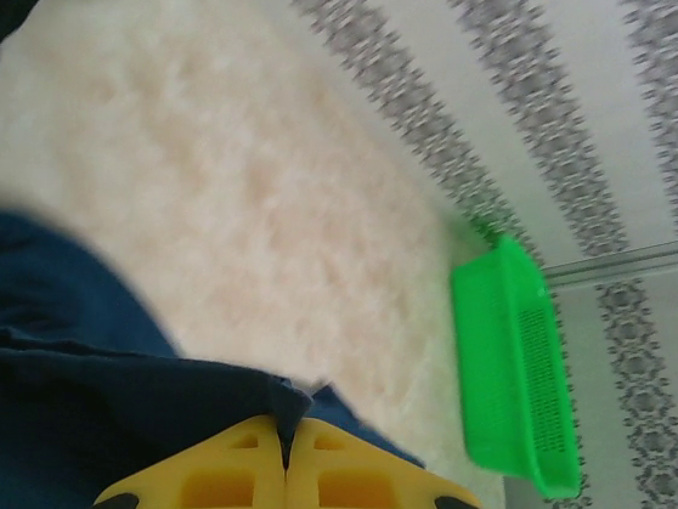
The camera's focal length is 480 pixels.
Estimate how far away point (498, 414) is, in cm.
63.7
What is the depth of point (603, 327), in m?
0.827
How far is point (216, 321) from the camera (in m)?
0.372
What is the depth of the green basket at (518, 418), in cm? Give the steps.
Actual span ~ 31.1 cm
Opposite edges: (493, 250), (526, 476)
Apparent span = sqrt((526 - 493)**2 + (476 - 250)**2) = 228 px
Distance = focal length * actual span / apparent span = 480 * 31.1 / 228 = 65.5 cm
